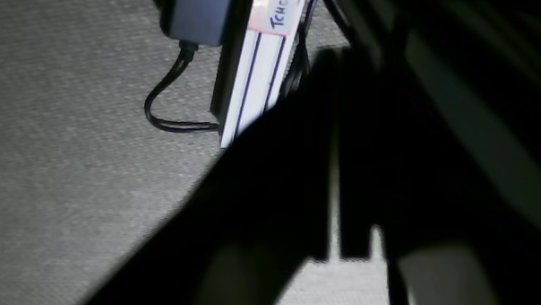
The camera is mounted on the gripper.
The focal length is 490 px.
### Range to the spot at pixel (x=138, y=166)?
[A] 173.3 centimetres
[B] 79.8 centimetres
[B] 79.8 centimetres

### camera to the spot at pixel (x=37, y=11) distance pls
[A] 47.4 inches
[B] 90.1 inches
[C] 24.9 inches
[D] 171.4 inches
[C] 24.9 inches

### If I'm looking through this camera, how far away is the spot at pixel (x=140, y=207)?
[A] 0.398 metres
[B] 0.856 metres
[B] 0.856 metres

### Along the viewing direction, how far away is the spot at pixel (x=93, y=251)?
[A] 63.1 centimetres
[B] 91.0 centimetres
[B] 91.0 centimetres

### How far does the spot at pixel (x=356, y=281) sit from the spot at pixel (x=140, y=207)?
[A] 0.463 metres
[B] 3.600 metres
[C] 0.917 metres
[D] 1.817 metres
[A] 0.463 metres

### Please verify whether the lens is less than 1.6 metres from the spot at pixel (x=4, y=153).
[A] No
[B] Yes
[B] Yes

